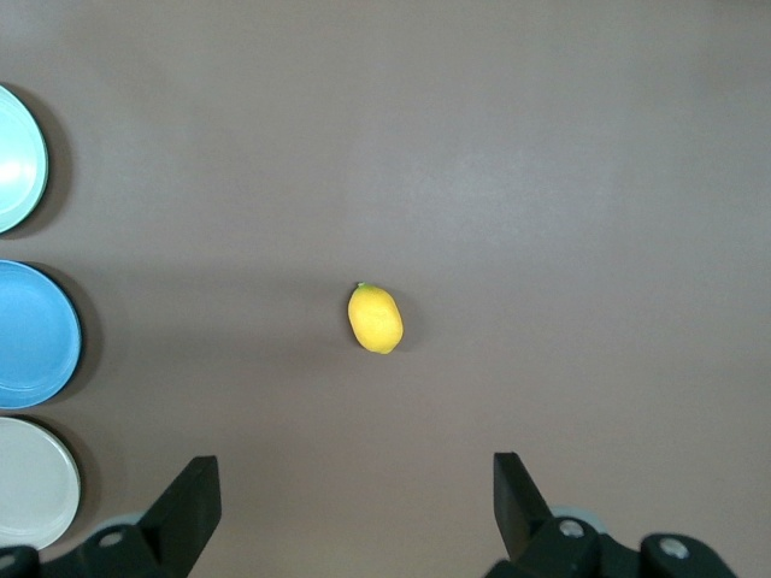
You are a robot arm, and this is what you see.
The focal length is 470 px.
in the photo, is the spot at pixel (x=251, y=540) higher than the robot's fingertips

no

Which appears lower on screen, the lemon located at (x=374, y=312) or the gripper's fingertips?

the gripper's fingertips

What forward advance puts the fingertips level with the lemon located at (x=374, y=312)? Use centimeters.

38.8

